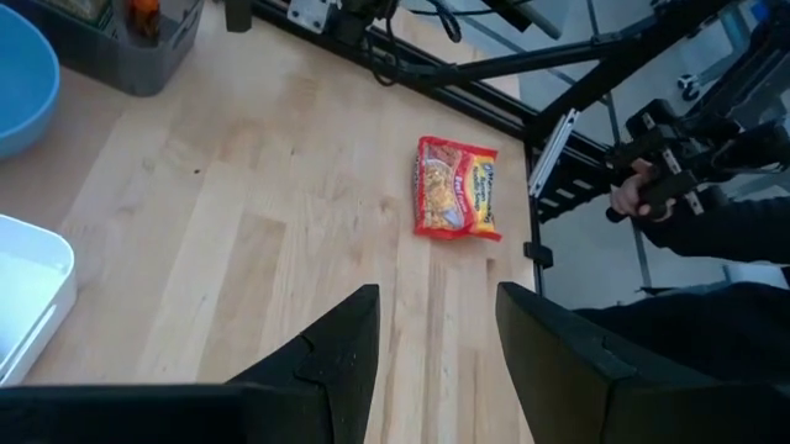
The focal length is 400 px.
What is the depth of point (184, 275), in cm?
37.9
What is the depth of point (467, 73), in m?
0.60
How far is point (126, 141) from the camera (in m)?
0.40
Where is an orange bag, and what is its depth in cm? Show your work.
Position in the image: (453, 168)
Opposite edges: (415, 188), (491, 188)
Apparent span = 491 - 415 = 76 px
True span ~ 10.8 cm
Distance from the camera = focal length * true span / apparent span = 400 * 10.8 / 76 = 56.8 cm
